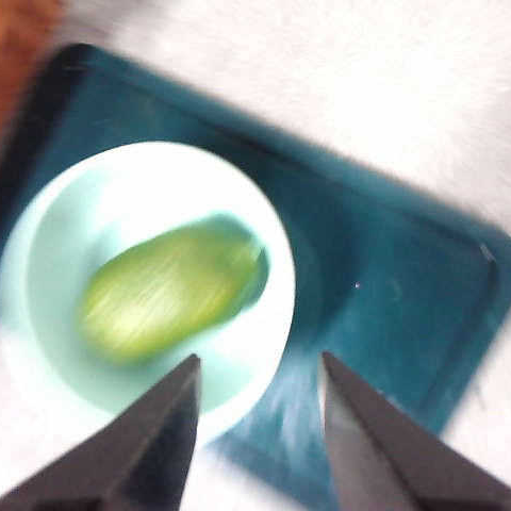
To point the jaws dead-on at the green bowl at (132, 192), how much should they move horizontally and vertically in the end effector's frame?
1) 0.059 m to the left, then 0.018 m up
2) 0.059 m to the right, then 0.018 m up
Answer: 1
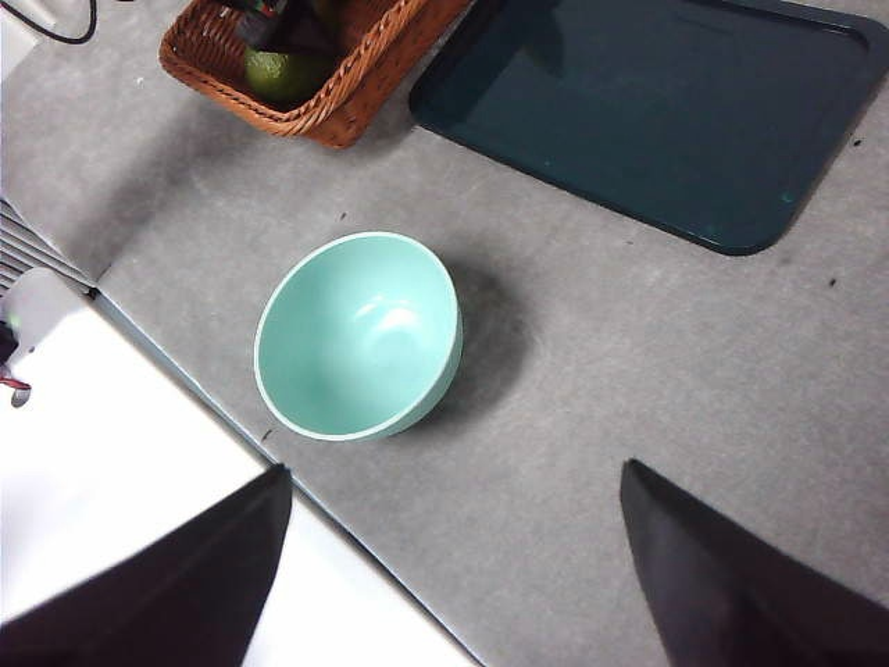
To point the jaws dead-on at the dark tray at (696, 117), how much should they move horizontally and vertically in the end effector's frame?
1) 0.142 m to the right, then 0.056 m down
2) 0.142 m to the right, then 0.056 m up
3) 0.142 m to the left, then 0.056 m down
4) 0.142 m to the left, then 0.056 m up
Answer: 2
